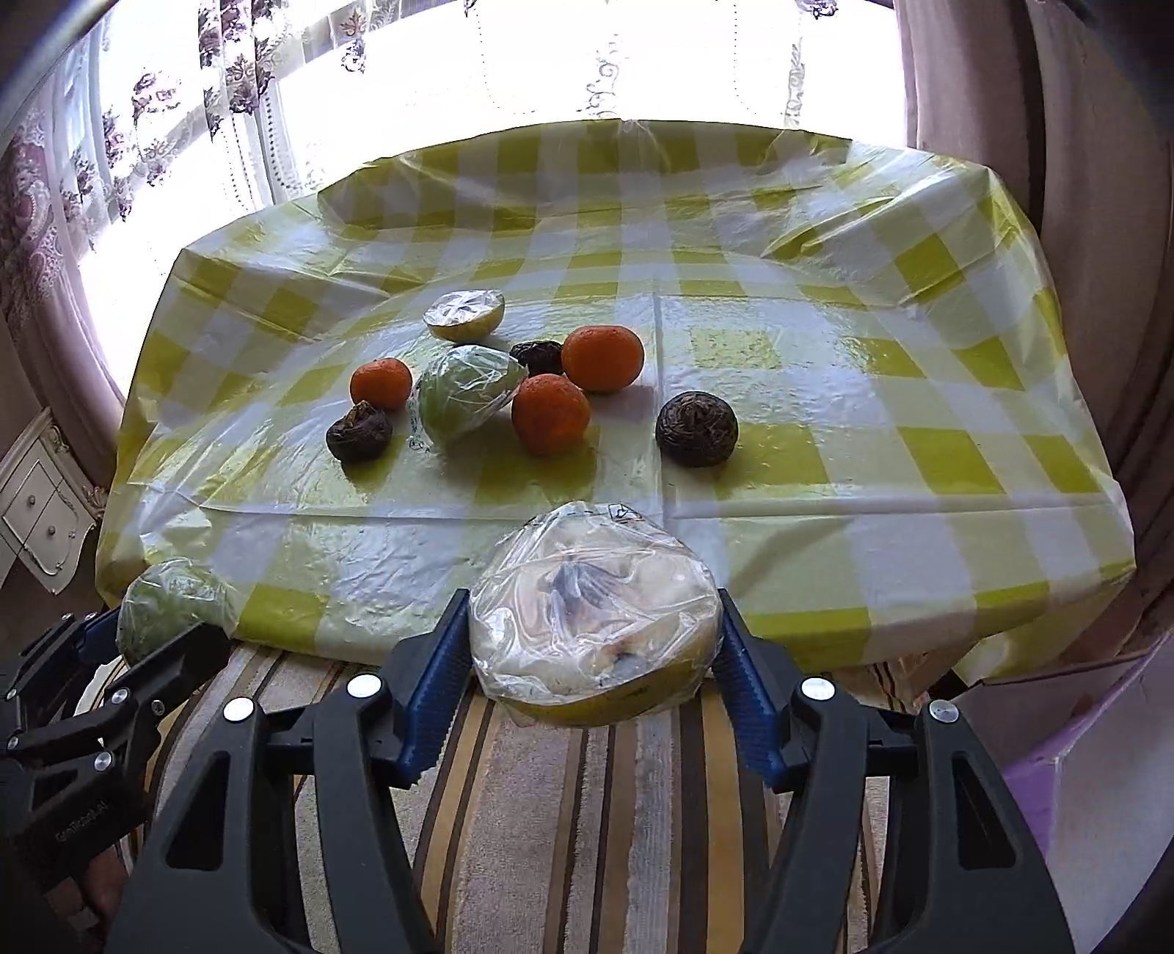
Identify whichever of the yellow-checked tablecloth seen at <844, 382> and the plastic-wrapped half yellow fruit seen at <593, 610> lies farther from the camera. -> The yellow-checked tablecloth.
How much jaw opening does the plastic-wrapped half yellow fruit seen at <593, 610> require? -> 5.9 cm.
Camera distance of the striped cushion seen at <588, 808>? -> 11.4 cm.
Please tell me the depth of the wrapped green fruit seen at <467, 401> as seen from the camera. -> 20.4 cm.
